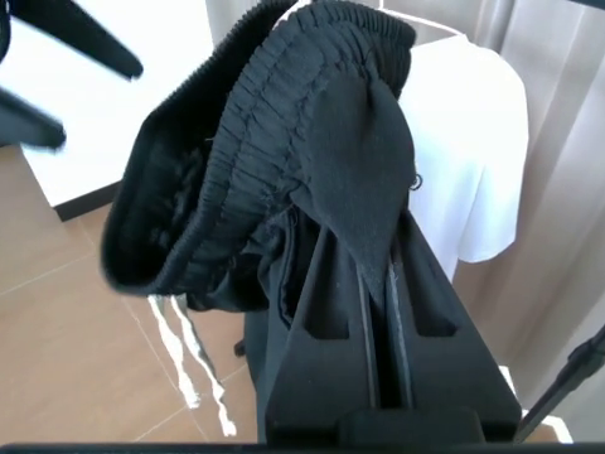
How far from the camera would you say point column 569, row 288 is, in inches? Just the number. 35.8
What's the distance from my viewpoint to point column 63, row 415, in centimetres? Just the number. 121.3
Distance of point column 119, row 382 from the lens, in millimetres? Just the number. 1281
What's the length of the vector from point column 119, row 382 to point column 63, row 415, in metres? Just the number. 0.158
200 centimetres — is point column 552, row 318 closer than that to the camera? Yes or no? yes
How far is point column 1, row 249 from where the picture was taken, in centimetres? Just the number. 170.3
